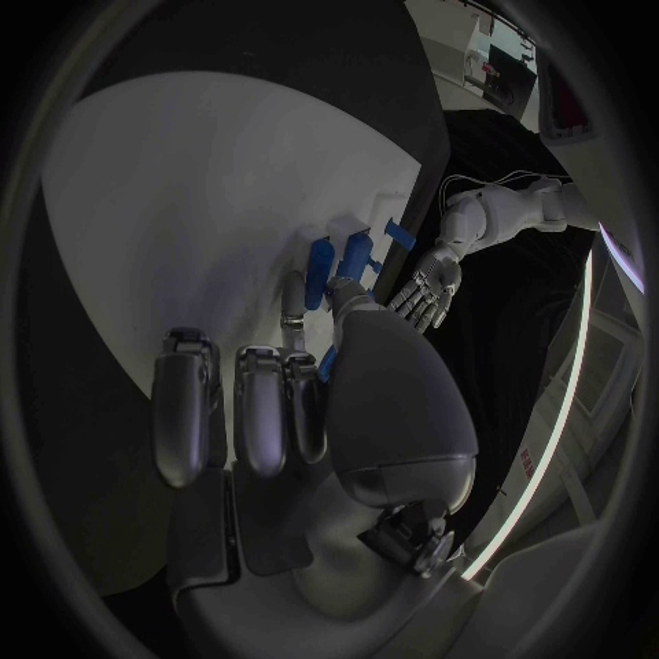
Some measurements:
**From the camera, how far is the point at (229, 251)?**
84 mm

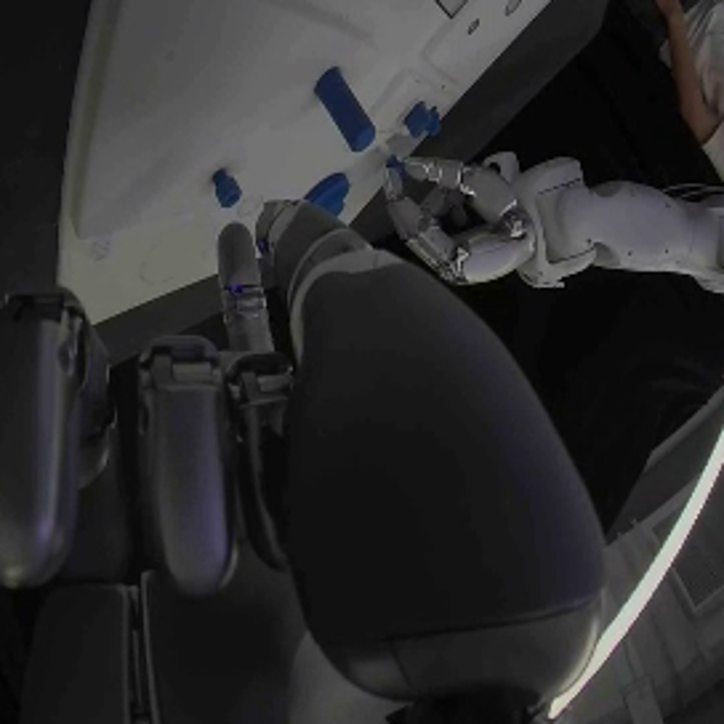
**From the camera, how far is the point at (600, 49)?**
921 mm

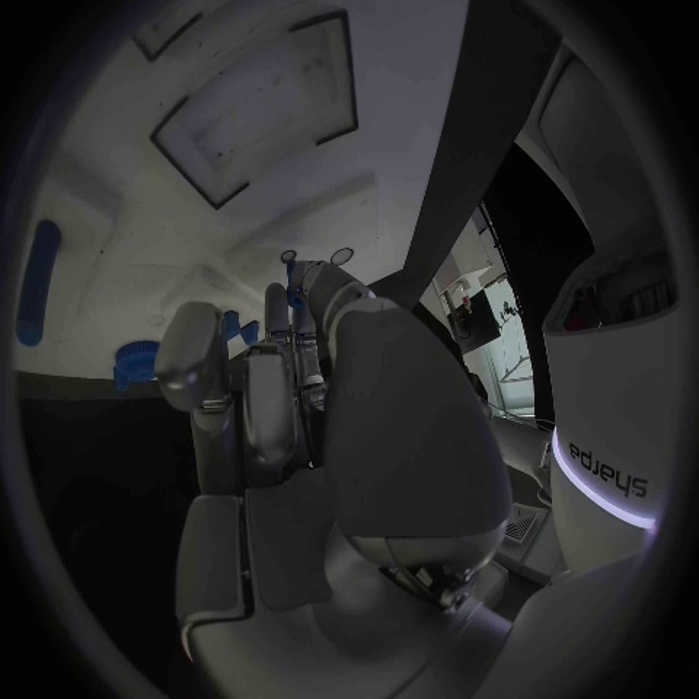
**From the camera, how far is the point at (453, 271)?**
1354 mm

